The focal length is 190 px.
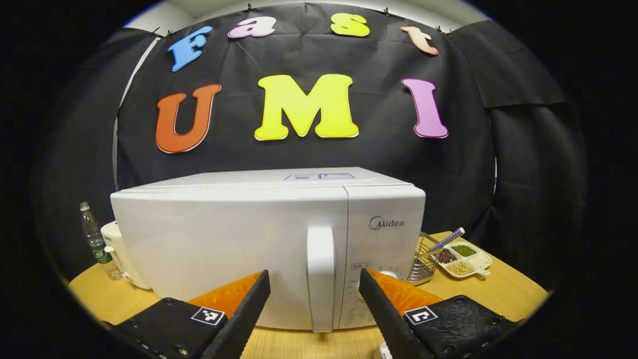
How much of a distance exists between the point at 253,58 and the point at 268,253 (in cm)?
76.9

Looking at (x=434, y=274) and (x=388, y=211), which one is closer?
(x=388, y=211)

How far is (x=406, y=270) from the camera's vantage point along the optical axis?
14.8 centimetres

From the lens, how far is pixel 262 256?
0.143 m

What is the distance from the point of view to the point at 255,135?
571 mm

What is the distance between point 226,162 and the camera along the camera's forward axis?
55.9cm

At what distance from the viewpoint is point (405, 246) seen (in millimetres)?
144

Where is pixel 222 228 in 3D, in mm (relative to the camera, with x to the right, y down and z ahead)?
(-82, 47, 138)

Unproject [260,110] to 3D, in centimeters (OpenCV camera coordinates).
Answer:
(-19.6, -26.9, 57.2)

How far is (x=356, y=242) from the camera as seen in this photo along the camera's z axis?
0.466 feet

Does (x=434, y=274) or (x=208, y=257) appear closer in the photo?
(x=208, y=257)

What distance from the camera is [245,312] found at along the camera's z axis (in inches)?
3.01

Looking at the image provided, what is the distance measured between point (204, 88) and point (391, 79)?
72.5cm

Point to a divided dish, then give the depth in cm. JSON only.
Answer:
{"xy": [464, 259], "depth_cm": 28.6}

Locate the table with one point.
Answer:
(308, 356)

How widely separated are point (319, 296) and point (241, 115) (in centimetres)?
62.5

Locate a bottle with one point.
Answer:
(94,240)

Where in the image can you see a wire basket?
[422, 261]

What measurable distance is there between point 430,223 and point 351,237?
633 millimetres

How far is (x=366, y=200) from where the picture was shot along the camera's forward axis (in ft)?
0.451

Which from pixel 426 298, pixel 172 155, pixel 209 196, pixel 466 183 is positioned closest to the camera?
pixel 426 298
